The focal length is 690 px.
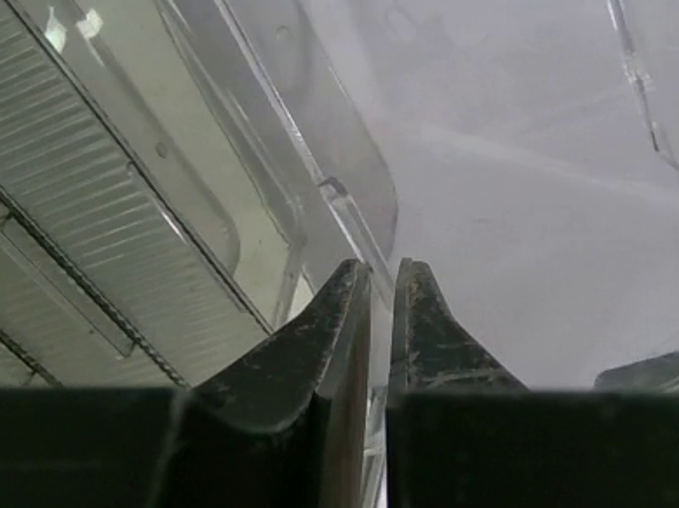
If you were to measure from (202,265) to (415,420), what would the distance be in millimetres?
225

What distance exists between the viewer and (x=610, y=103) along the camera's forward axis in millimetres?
366

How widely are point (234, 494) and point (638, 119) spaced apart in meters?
0.38

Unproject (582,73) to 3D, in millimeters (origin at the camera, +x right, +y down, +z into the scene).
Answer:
(134, -100, 362)

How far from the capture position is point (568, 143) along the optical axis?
1.249 ft

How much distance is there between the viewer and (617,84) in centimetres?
36.1

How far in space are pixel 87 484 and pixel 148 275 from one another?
0.23m

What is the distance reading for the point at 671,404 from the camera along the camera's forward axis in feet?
0.11

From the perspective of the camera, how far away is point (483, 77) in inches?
14.68

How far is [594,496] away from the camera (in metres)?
0.03

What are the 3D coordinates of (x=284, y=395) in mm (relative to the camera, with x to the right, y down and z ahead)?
(-6, 15, 78)

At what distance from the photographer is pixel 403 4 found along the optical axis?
1.172 ft

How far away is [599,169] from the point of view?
38.2 centimetres

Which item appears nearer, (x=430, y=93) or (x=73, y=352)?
(x=73, y=352)

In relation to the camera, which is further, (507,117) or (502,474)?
(507,117)

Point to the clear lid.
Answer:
(598,35)

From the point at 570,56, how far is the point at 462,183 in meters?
0.10

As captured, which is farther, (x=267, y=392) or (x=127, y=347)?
(x=127, y=347)
